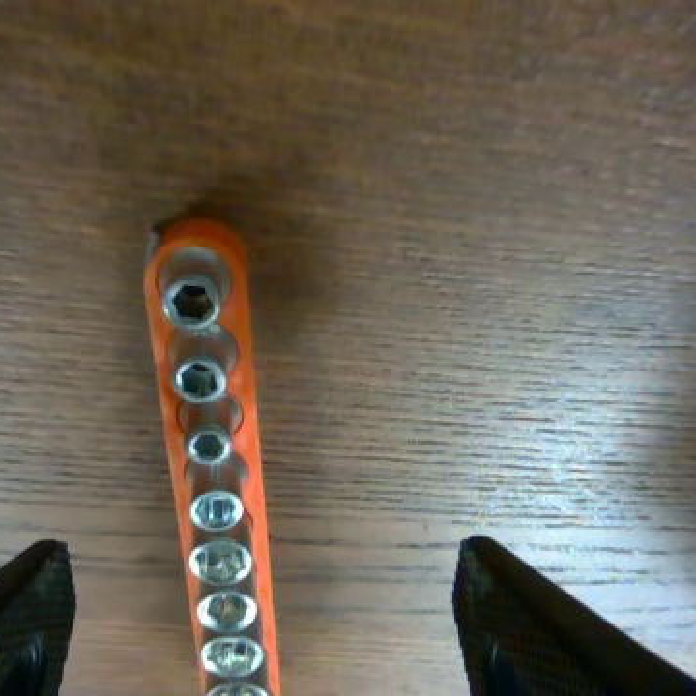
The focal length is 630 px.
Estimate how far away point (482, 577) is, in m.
0.084
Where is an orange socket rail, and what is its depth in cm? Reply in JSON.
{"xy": [196, 281], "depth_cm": 9.4}
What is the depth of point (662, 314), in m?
0.117
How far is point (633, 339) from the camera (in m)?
0.119
